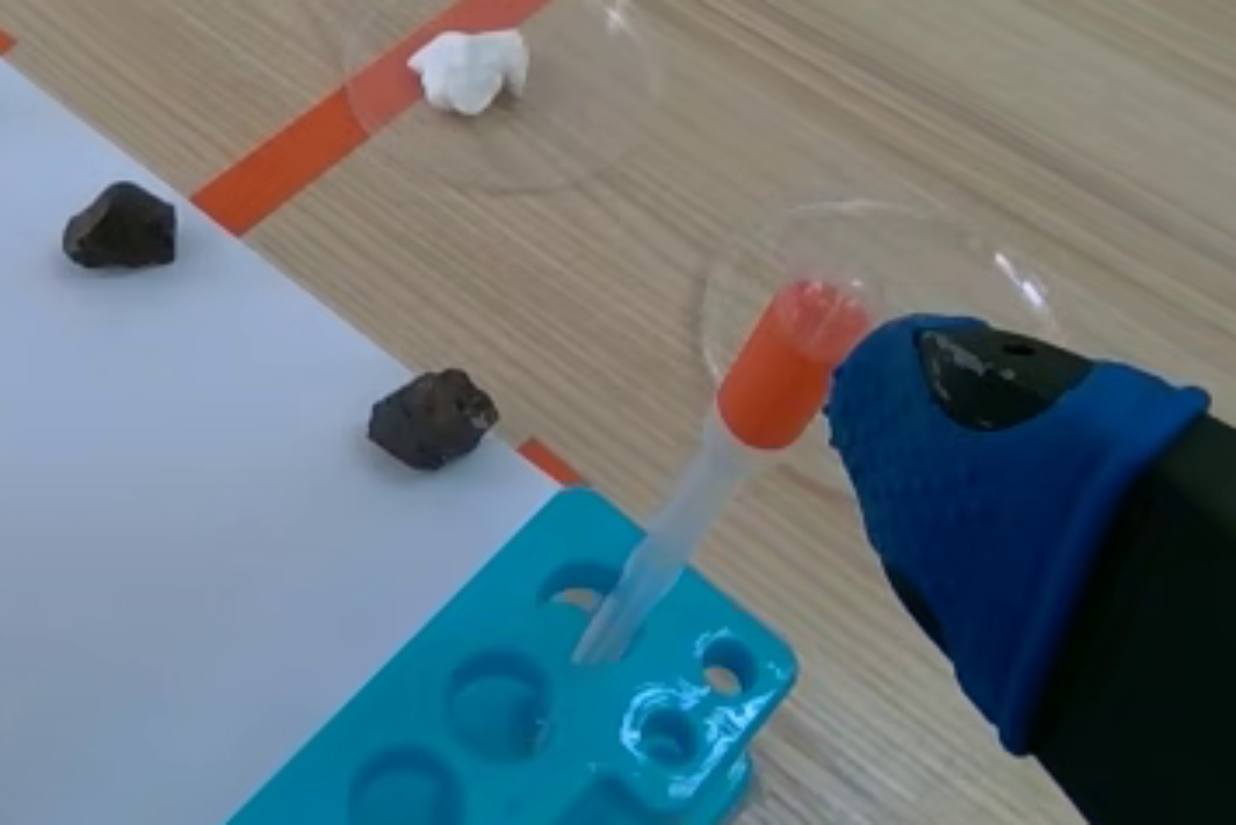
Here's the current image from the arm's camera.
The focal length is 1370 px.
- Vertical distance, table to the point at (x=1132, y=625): 209 mm.
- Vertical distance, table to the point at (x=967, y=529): 201 mm.
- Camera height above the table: 287 mm.
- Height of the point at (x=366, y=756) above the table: 23 mm.
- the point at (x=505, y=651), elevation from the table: 22 mm.
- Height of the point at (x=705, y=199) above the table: 0 mm.
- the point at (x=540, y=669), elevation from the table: 21 mm.
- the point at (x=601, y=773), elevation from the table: 15 mm.
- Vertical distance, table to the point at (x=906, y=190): 0 mm.
